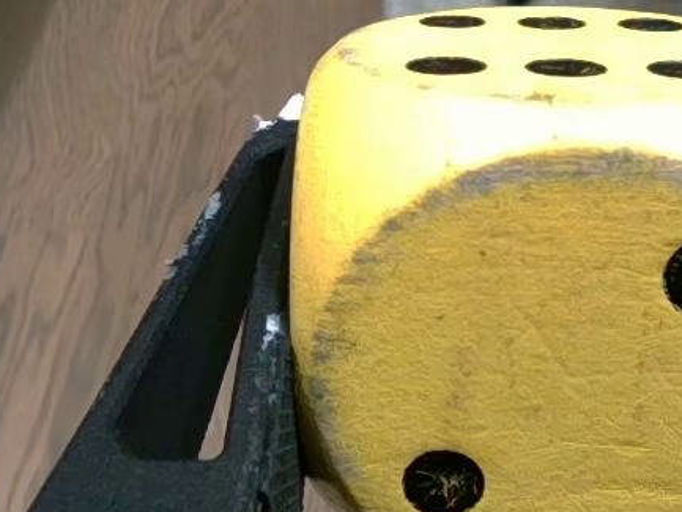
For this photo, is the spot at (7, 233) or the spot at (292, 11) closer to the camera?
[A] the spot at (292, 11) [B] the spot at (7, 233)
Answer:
B
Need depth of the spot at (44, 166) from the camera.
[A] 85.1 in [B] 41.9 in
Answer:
B
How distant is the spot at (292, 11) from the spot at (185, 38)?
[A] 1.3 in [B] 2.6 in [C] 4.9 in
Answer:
C
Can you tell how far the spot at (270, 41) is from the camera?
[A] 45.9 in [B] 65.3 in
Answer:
A
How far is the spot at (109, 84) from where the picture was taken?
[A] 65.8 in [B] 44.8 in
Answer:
B
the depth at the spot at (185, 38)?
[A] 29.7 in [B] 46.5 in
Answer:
B
